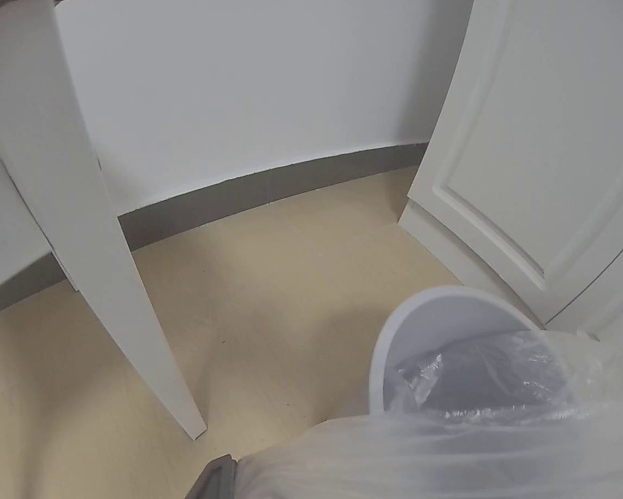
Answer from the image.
Estimate how far from the lens pixel (235,391) is.
a. 1.617 meters
b. 0.983 meters
c. 0.364 meters
d. 0.598 meters
c
What's the as-the-crow-flies distance from pixel (175,298) to pixel (18,351)?
a. 0.188 meters
b. 0.318 meters
b
Pick the farther one: pixel (22,298) or pixel (130,437).
a. pixel (130,437)
b. pixel (22,298)
b
Is pixel (175,298) or is pixel (166,59) the farther one from the camera?
a. pixel (175,298)
b. pixel (166,59)
a
the depth at pixel (314,329)?
a. 1.240 meters
b. 0.766 meters
c. 2.009 meters
d. 0.473 meters
d
From where this photo was taken, how far away is pixel (18,351)?
a. 0.480 meters
b. 0.297 meters
c. 0.775 meters
b
